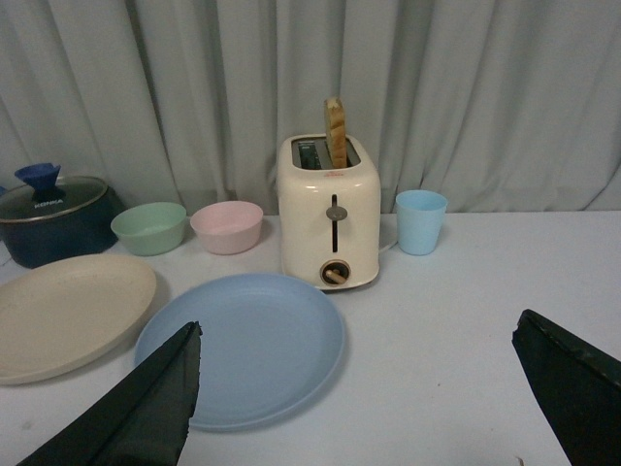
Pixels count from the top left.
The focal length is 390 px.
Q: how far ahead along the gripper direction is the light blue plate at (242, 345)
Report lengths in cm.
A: 24.4
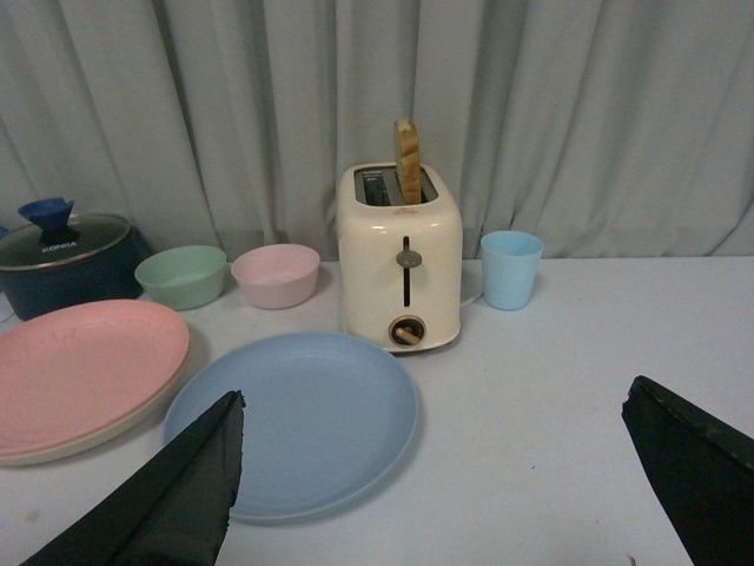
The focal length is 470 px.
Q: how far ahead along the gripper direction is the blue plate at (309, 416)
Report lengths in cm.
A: 24.8
